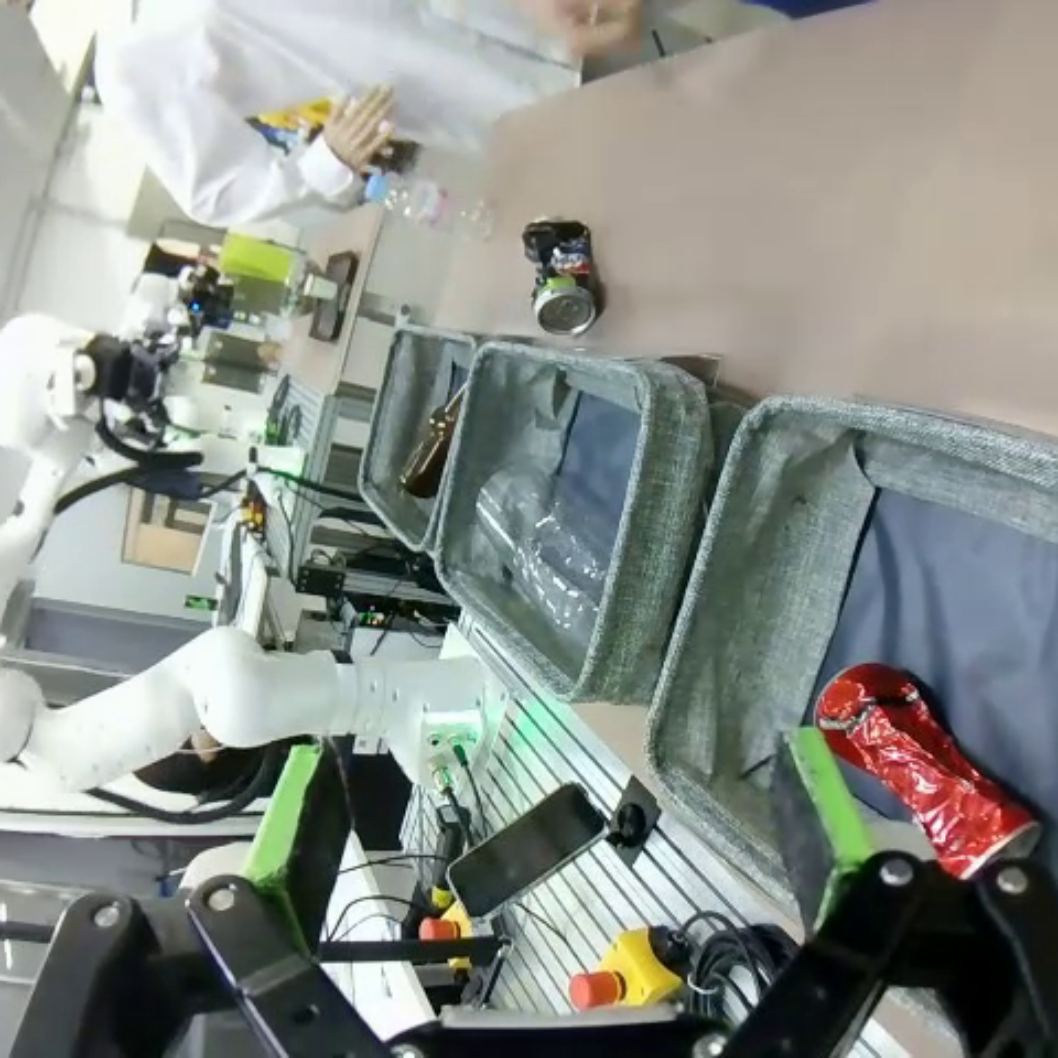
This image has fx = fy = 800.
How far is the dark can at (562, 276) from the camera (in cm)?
74.7
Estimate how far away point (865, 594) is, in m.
0.413
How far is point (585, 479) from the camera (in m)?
0.687
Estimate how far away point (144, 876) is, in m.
3.634
